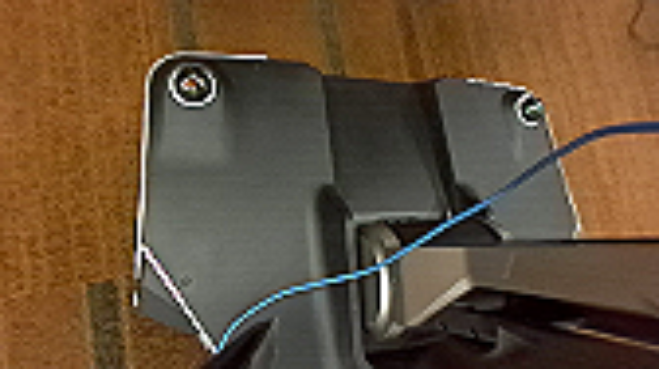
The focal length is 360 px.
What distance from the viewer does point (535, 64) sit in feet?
3.464

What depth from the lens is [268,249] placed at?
40.5cm

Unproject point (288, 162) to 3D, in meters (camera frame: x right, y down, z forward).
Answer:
(-0.050, -0.027, 0.438)

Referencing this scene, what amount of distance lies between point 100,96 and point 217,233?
1.477 ft

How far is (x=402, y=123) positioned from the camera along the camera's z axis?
22.00 inches

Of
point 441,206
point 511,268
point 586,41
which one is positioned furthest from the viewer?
point 586,41

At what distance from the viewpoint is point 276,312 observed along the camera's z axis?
390 mm

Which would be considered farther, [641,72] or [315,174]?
[641,72]

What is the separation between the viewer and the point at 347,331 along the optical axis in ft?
1.264

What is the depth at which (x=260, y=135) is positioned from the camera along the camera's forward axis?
1.442ft

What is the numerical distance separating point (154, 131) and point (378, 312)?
12.49 inches

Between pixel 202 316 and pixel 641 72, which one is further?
pixel 641 72

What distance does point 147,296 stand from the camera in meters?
0.377

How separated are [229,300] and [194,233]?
0.082 meters

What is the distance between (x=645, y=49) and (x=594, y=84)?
0.333m

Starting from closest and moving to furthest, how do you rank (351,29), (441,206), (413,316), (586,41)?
(413,316), (441,206), (351,29), (586,41)

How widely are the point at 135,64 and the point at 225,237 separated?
475 millimetres

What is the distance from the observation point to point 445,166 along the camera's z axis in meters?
0.536

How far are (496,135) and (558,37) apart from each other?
2.618ft

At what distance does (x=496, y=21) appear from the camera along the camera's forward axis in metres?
1.031

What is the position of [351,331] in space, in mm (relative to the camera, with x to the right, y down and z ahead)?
(23, 159, 384)

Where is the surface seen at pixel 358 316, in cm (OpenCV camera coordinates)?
(3.2, 14.3, 38.6)

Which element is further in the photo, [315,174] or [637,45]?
[637,45]
